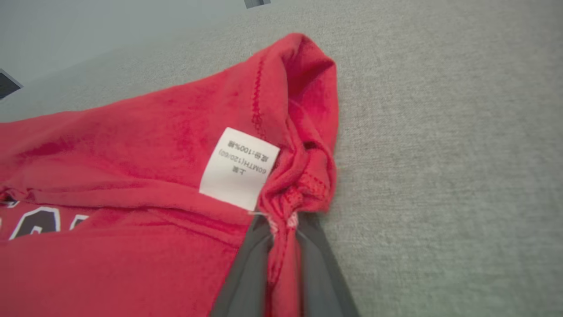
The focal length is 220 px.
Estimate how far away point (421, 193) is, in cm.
8.5
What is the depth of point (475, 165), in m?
0.085
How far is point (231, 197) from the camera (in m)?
0.093
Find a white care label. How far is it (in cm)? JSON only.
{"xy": [240, 167], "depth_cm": 8.9}
